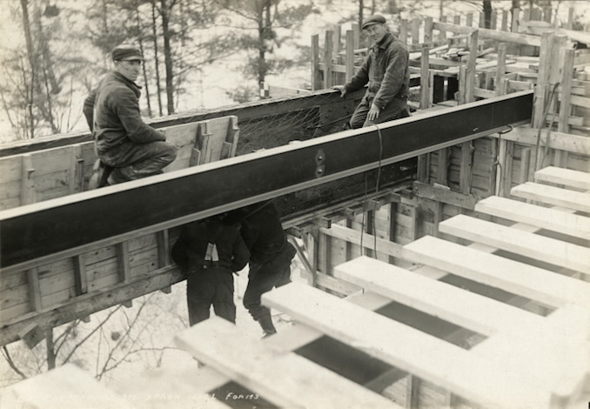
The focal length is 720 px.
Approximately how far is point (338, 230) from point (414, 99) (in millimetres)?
3244

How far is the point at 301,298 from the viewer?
9.23 ft

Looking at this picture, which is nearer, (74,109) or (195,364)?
(195,364)

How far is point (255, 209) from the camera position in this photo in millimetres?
8203

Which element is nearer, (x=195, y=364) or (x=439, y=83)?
(x=439, y=83)

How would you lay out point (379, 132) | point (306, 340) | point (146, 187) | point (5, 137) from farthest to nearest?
point (5, 137), point (379, 132), point (146, 187), point (306, 340)

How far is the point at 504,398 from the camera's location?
2.04 m

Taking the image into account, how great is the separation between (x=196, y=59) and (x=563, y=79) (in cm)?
1926

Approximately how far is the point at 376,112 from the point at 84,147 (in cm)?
378

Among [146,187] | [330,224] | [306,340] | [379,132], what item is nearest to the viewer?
[306,340]

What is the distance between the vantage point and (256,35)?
89.9 feet

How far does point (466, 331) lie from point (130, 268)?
5.23 metres

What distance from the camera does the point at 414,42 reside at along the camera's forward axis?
13.8m

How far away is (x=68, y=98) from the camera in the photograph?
24.9 m

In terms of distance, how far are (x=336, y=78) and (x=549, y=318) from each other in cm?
1006

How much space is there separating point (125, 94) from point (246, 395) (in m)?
3.21

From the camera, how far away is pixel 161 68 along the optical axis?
88.0ft

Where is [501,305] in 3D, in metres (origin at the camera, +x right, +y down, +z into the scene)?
(0.79, 0.38, 2.76)

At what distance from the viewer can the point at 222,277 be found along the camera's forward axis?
26.4ft

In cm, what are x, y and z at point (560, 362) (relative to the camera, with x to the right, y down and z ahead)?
(83, 49, 226)

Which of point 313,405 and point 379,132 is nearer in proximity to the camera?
point 313,405

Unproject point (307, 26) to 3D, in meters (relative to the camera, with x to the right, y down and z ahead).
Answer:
(0.50, -6.99, 28.34)

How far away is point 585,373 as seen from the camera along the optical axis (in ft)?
7.24
